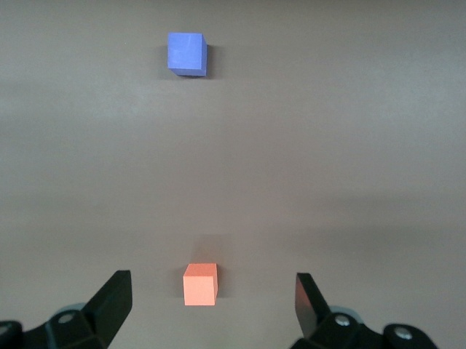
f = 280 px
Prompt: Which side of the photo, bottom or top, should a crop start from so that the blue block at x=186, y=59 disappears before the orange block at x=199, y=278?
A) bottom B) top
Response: B

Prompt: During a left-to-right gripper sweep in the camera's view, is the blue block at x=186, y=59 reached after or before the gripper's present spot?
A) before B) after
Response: A

